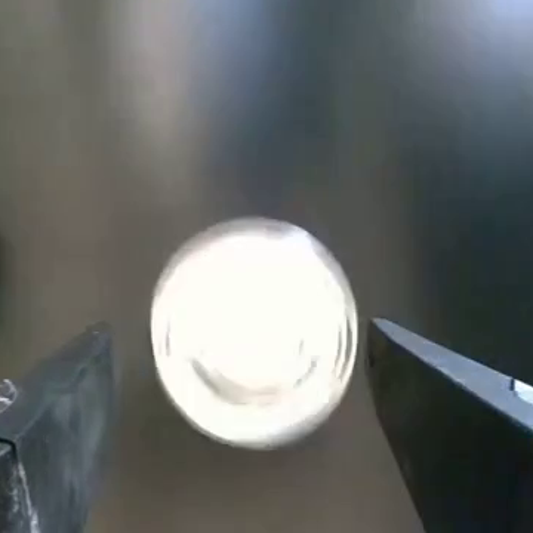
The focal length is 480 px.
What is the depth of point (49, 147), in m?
0.25
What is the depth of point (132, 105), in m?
0.26
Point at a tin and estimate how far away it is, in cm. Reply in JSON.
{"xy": [252, 329], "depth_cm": 18.9}
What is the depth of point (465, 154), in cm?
25.1
